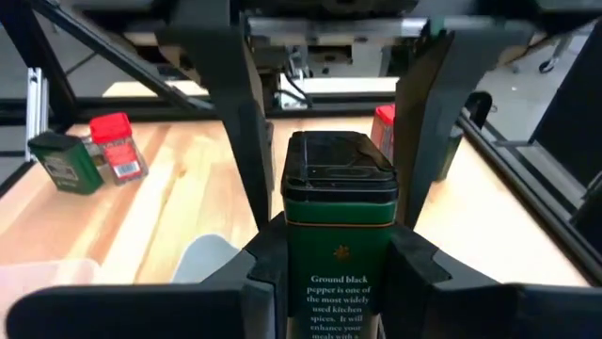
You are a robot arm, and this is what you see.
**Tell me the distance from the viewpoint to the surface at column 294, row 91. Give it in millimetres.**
Roughly 601 millimetres.

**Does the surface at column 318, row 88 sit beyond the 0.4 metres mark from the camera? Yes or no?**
Yes.

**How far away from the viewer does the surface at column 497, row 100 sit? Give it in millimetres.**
Roughly 2543 millimetres.

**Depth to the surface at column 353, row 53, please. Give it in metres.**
Roughly 0.125 metres.

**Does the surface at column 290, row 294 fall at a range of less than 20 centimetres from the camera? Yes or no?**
Yes.

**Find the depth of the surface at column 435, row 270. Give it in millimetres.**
Roughly 64 millimetres.

